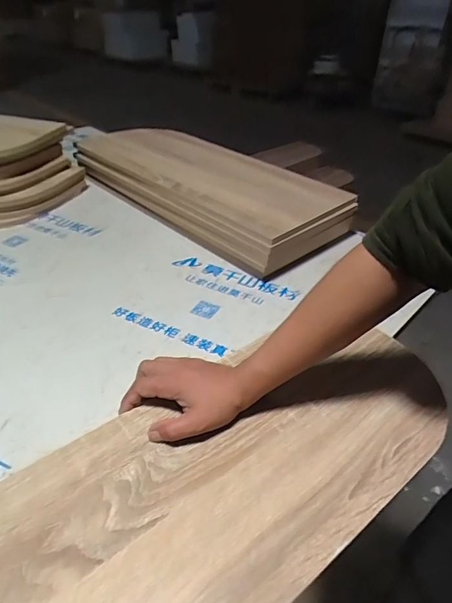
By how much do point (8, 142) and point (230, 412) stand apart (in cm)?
74.2

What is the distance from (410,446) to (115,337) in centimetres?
38.2

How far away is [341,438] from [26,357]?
0.394m

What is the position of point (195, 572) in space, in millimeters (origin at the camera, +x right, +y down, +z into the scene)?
(-24, 217, 332)

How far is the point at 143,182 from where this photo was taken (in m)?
0.804

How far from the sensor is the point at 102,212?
86.2 centimetres

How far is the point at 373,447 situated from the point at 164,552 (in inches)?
8.91

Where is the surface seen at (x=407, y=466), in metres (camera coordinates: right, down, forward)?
(0.179, 0.163, 0.412)

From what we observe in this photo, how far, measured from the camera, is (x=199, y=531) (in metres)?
0.357

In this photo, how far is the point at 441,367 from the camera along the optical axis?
1.536 m

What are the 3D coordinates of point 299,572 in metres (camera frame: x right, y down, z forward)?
(0.059, 0.218, 0.334)

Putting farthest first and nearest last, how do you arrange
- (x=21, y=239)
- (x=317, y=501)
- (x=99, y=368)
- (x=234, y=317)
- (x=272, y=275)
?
1. (x=21, y=239)
2. (x=272, y=275)
3. (x=234, y=317)
4. (x=99, y=368)
5. (x=317, y=501)

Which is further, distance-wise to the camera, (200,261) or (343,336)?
(200,261)

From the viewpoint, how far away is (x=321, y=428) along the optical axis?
445mm

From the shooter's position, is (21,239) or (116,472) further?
(21,239)

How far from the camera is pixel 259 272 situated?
676mm

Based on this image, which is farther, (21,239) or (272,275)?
(21,239)

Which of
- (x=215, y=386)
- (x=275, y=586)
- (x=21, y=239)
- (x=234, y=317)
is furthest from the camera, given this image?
(x=21, y=239)

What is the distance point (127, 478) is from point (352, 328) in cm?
25.4

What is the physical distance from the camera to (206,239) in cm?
72.8

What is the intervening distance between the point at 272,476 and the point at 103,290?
0.381m

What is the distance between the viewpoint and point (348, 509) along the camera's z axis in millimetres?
376

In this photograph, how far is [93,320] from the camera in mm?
600
